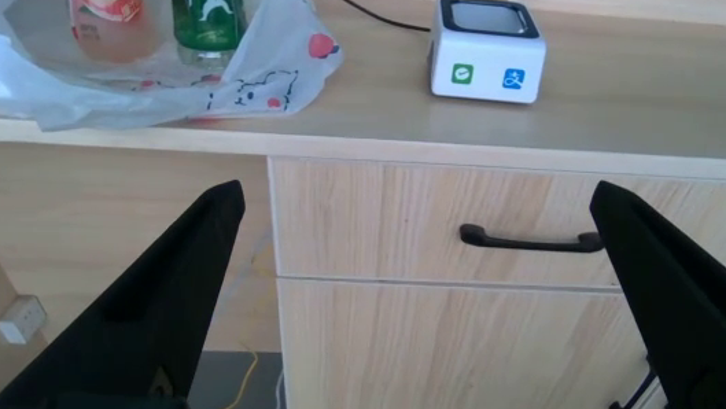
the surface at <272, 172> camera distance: 35.6 cm
